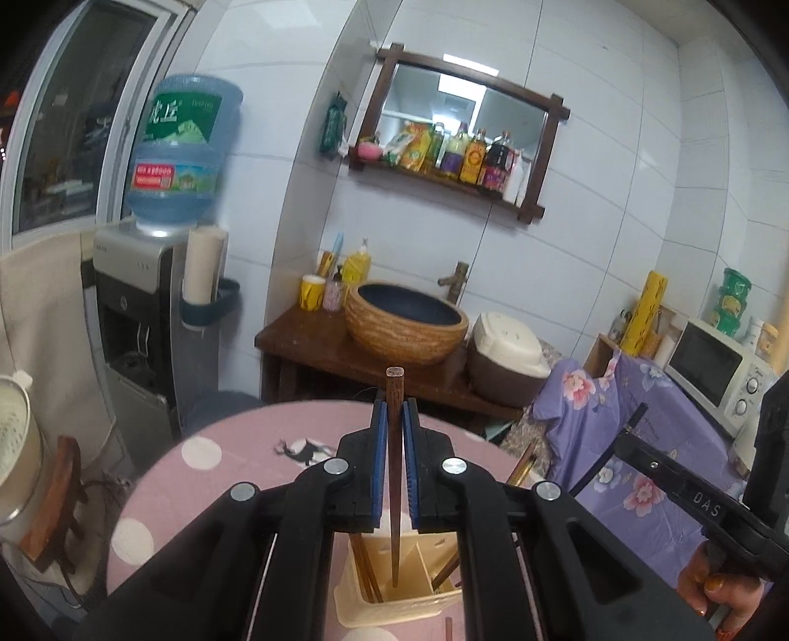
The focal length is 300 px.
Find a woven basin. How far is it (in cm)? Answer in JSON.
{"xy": [401, 323], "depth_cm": 76.5}
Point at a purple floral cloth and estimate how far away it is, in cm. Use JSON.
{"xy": [587, 410], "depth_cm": 74.6}
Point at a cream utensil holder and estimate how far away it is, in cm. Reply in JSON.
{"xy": [423, 552], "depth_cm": 25.2}
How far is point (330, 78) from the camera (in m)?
0.60
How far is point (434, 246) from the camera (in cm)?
110.6
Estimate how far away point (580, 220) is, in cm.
100.4
